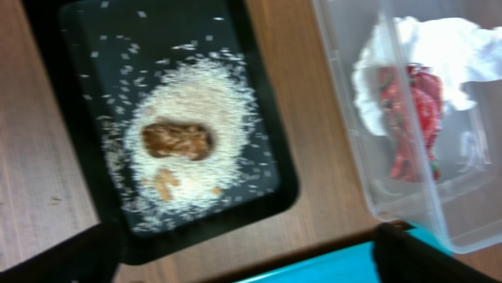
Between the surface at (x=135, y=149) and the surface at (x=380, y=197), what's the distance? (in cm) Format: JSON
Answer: {"value_cm": 28.5}
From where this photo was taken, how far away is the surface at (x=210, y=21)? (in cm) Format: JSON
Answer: {"value_cm": 27.9}
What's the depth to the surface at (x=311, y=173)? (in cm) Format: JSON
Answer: {"value_cm": 30.6}
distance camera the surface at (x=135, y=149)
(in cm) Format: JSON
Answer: {"value_cm": 26.6}
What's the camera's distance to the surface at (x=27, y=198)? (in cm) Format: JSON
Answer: {"value_cm": 25.2}
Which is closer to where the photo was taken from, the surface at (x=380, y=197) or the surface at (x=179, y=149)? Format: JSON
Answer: {"value": "surface at (x=179, y=149)"}
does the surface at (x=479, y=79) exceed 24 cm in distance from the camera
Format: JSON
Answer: {"value": true}
